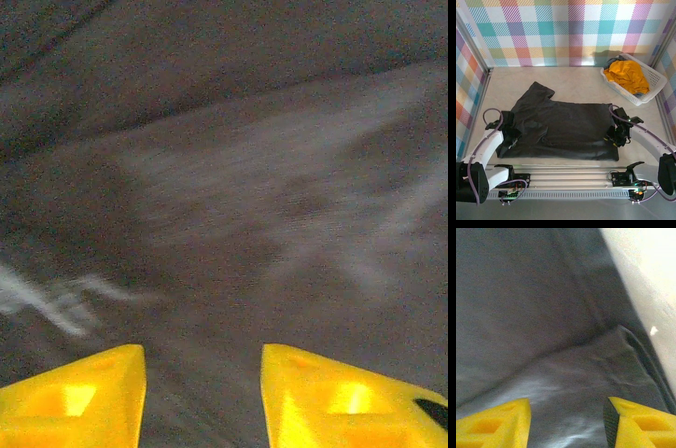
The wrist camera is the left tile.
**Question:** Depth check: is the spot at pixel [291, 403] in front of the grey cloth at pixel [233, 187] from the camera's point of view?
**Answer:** yes

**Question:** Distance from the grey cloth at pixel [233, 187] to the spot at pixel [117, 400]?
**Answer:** approximately 7.3 centimetres

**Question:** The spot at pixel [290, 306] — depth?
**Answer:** approximately 13.9 centimetres

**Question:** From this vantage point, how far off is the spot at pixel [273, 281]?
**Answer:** approximately 13.4 centimetres

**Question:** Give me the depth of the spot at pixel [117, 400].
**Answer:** approximately 6.5 centimetres

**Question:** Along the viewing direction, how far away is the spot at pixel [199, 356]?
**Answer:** approximately 13.8 centimetres

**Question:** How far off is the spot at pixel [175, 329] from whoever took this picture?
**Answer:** approximately 13.1 centimetres

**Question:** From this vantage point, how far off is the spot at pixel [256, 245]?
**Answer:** approximately 12.8 centimetres

